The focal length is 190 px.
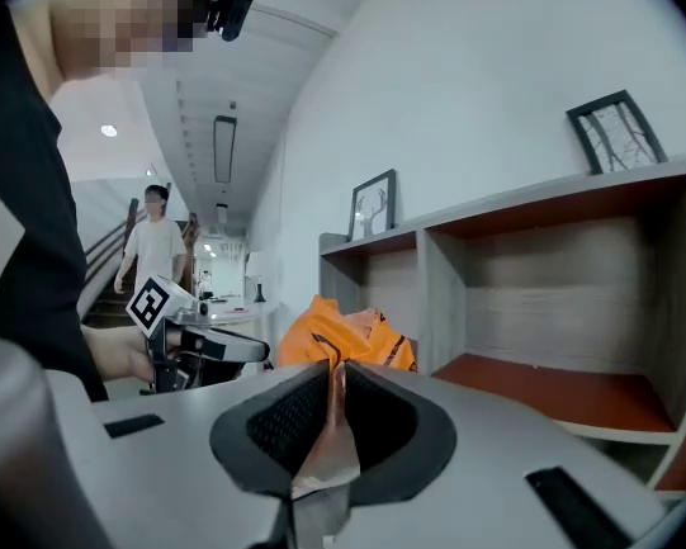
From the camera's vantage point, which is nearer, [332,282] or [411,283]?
[411,283]

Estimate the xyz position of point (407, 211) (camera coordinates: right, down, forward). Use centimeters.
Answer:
(15.0, -14.7, 42.0)

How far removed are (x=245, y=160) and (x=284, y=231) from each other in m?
1.767

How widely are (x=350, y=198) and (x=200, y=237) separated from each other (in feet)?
13.449

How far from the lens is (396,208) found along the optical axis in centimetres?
44.3

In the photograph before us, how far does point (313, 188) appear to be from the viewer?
87.8 cm

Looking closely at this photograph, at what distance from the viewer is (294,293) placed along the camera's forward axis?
1081 millimetres

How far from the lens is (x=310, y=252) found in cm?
89.8

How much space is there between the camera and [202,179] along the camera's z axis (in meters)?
2.426

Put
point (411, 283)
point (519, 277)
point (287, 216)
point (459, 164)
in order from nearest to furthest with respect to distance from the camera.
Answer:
point (519, 277)
point (459, 164)
point (411, 283)
point (287, 216)

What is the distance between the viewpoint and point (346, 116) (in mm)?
639

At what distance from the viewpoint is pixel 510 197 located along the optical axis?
5.73 inches

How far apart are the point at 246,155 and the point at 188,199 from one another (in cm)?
162.3

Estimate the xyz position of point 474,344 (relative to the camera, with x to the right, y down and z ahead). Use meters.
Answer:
(0.229, 0.122, 0.287)

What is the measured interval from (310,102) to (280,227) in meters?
0.935

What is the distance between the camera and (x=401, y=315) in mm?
434

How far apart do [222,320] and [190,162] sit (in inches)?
105.36

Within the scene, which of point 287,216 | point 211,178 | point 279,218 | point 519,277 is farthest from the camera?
point 211,178

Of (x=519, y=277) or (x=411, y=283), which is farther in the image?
(x=411, y=283)

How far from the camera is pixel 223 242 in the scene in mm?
3608

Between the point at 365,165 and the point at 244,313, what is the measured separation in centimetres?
83.6

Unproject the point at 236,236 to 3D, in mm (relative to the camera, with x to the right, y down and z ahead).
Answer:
(-2220, -788, 3642)
